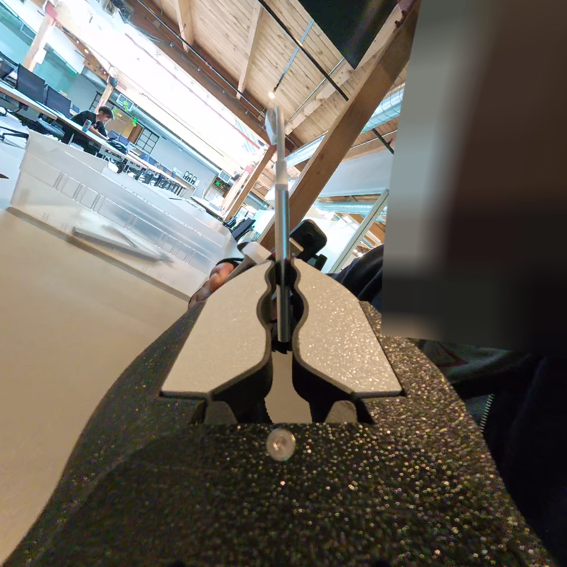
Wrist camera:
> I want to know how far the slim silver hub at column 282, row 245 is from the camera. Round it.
~0.13 m
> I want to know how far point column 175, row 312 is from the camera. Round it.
~0.33 m
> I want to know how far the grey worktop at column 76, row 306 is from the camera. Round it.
~0.23 m
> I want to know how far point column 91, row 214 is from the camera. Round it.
~0.34 m
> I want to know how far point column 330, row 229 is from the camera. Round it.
~4.29 m
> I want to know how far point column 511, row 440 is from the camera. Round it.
~0.21 m
